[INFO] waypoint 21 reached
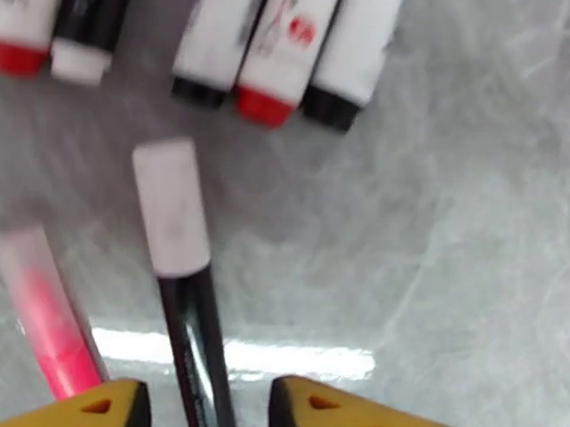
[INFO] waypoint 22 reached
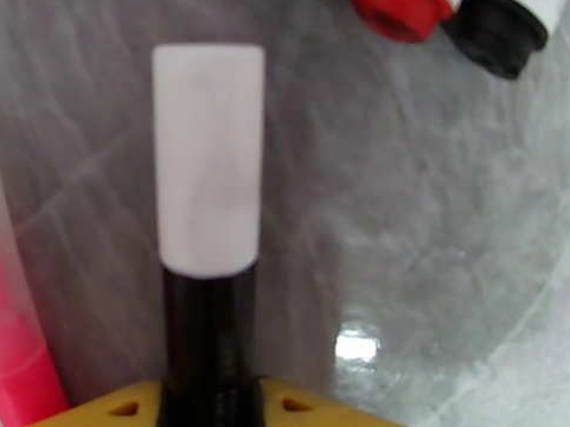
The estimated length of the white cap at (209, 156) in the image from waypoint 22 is 3.2 cm.
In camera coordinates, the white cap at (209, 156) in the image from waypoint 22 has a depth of 6.5 cm.
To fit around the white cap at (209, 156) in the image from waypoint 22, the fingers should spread 1.4 cm.
